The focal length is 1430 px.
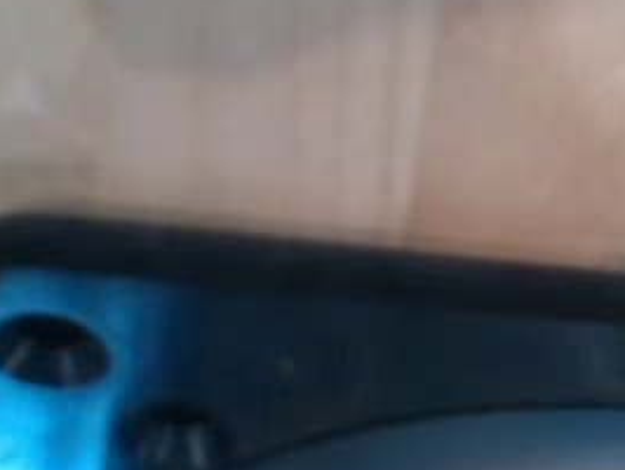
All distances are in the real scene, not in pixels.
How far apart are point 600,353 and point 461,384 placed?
0.014m

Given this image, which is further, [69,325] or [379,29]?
[69,325]

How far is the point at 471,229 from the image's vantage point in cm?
13.2

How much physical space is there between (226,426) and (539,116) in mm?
50

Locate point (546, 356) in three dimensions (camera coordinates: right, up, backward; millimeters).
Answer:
(23, -12, -137)

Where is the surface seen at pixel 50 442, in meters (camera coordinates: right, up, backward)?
(-0.027, -0.022, -0.155)

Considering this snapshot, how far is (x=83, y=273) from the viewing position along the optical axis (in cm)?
13.5

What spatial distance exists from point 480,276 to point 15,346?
46 mm

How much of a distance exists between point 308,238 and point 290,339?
1.1 centimetres

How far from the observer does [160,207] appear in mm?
133

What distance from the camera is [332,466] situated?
5.44 inches

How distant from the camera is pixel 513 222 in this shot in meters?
0.131

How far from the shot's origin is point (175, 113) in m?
0.124

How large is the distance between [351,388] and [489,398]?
0.014 metres

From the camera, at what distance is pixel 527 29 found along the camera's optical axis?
4.46 inches

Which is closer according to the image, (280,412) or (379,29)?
(379,29)

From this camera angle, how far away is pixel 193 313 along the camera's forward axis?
5.41 inches

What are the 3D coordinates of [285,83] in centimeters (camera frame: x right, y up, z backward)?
(-0.2, 1.3, -12.0)

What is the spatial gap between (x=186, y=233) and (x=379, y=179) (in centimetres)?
2.0

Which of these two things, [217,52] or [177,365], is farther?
[177,365]

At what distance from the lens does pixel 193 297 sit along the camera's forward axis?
0.445 feet
